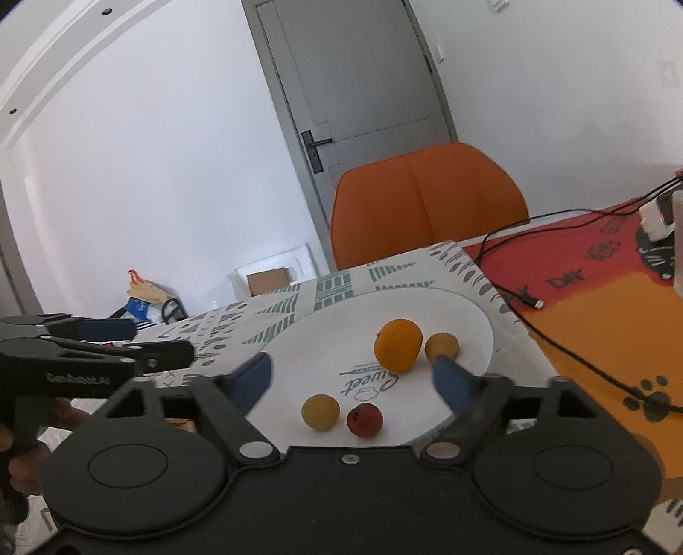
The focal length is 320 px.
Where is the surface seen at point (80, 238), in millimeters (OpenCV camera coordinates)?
(-1965, -318, 1675)

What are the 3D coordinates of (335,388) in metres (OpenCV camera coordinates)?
(-0.013, 0.089, 0.258)

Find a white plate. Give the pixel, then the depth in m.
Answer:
(470,307), 0.248 m

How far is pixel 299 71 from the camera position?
140.2cm

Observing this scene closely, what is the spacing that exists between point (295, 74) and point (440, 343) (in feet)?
5.514

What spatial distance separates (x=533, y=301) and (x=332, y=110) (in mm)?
1536

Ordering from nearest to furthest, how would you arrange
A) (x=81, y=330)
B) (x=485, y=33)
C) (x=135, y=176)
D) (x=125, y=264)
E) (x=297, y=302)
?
1. (x=81, y=330)
2. (x=297, y=302)
3. (x=485, y=33)
4. (x=135, y=176)
5. (x=125, y=264)

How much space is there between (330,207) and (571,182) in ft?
3.945

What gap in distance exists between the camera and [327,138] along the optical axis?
1540 mm

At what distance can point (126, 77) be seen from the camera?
131.8 centimetres

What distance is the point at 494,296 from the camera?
285mm

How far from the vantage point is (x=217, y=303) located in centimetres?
164.7

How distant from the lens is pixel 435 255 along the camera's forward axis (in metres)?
0.470

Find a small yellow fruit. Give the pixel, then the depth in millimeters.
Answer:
(442, 346), 229 millimeters

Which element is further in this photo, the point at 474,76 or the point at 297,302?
the point at 474,76

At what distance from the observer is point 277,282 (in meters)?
1.756

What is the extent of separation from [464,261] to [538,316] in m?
0.137

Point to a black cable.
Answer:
(564, 349)

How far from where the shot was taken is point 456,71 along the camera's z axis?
1.179 meters

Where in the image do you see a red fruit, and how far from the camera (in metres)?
(364, 421), 0.190 metres

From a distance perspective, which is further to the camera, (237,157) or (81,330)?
(237,157)
